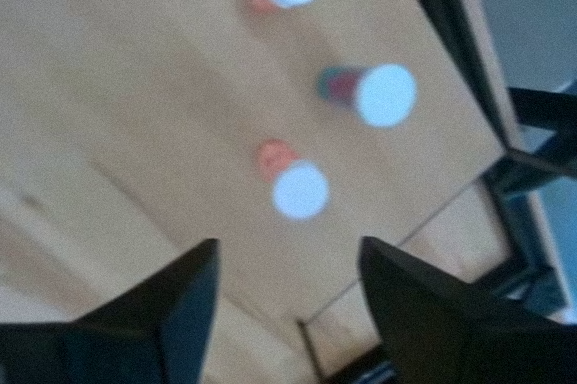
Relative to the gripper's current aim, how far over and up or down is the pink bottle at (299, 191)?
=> Right: 0.9 cm, up: 0.0 cm.
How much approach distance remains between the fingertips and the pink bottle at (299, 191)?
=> 5.5 cm.
